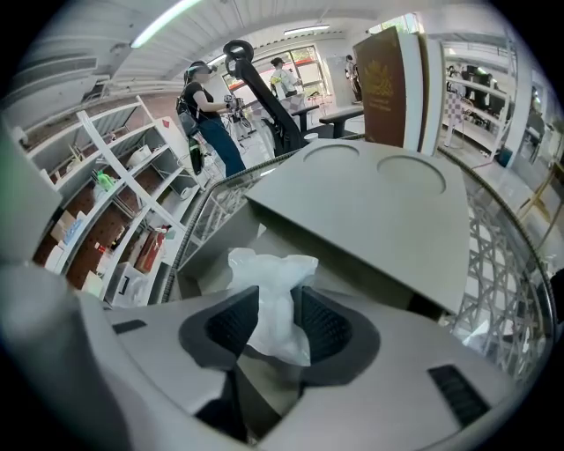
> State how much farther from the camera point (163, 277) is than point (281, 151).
47.4 centimetres
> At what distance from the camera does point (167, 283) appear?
18.8 centimetres
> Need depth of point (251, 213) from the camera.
19.0 centimetres
